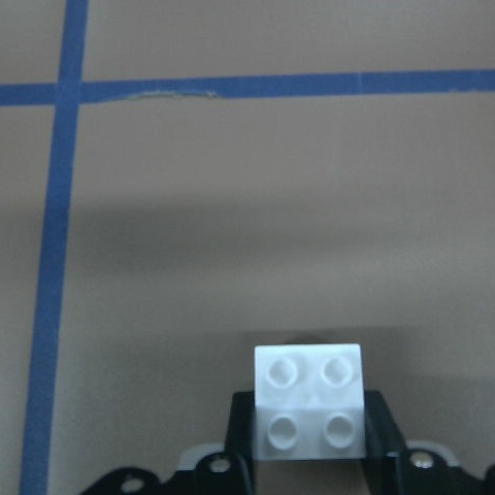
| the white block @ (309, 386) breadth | 3.2 centimetres |
